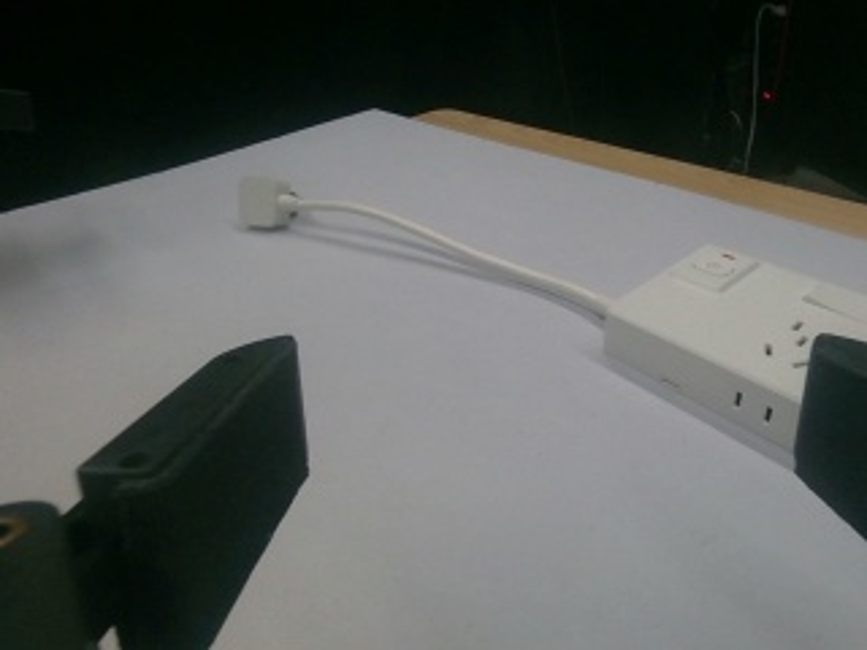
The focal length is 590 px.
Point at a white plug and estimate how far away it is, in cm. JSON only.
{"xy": [266, 193], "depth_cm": 42.3}
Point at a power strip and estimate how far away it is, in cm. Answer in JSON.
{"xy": [716, 326], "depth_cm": 25.3}
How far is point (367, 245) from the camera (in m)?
0.40
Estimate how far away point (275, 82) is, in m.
0.75
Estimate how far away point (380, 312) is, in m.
0.33
